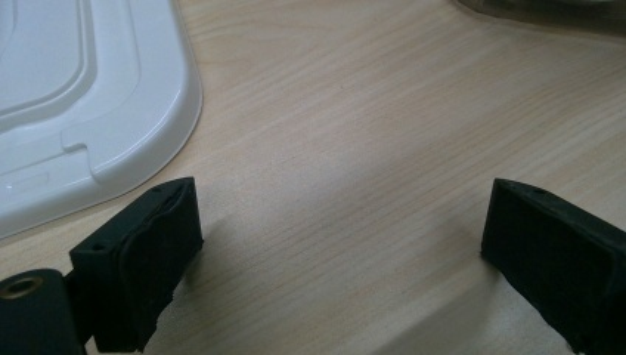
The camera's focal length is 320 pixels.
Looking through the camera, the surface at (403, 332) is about 90 mm away.
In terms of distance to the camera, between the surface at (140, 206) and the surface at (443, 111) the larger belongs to the surface at (443, 111).
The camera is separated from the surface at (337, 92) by 128 mm.
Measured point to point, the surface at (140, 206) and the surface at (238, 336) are 46 mm apart.
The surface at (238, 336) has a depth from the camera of 90 mm.
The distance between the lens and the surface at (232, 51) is 139 mm.
